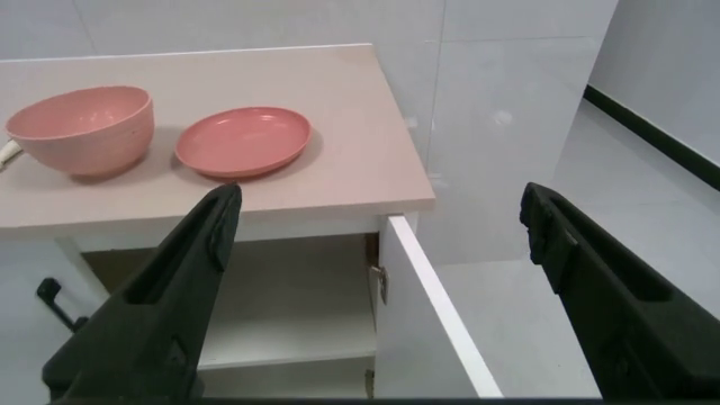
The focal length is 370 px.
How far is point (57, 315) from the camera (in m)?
0.453
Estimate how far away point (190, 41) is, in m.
0.828
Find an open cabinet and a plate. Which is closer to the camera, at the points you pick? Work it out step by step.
Open cabinet: pixel (291, 315), depth ~ 68.3 cm
Plate: pixel (243, 142), depth ~ 47.5 cm
Compare the depths: 47.5 < 68.3
Answer: plate
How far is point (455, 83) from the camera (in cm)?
93.8
